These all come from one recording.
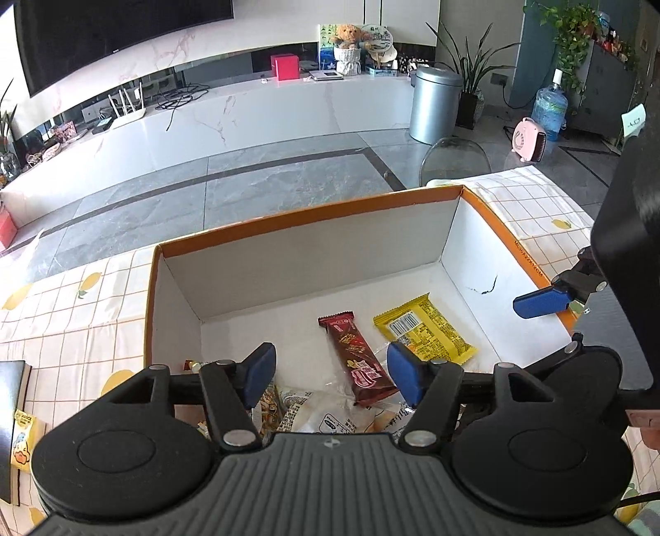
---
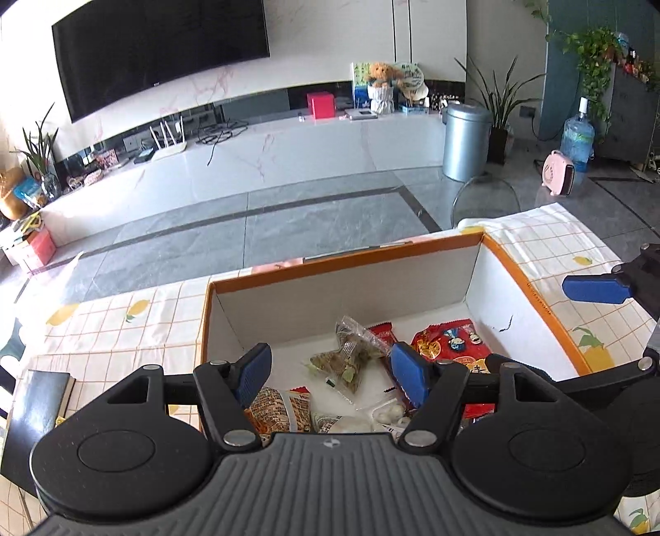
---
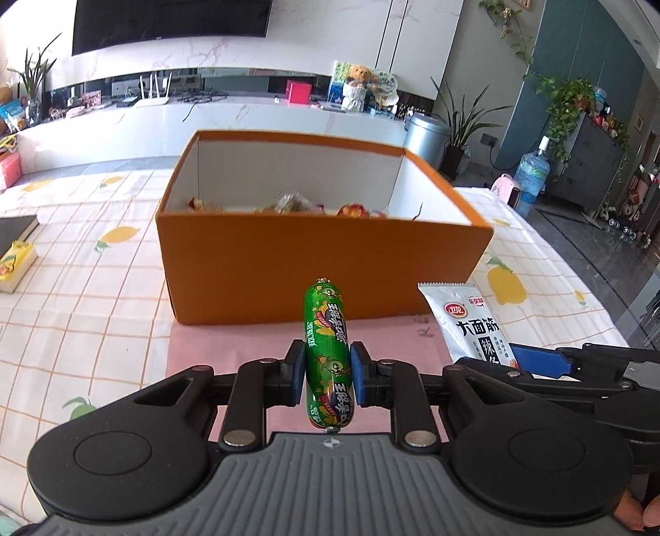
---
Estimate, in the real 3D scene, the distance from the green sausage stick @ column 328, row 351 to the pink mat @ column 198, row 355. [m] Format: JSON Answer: {"result_m": 0.151}
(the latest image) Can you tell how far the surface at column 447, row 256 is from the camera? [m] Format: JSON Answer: {"result_m": 0.270}
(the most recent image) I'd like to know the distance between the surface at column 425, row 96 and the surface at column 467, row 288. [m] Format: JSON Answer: {"result_m": 2.013}
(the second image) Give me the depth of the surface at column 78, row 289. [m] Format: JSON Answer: {"result_m": 1.101}
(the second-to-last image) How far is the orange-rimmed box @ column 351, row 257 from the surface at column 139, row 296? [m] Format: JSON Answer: {"result_m": 0.370}
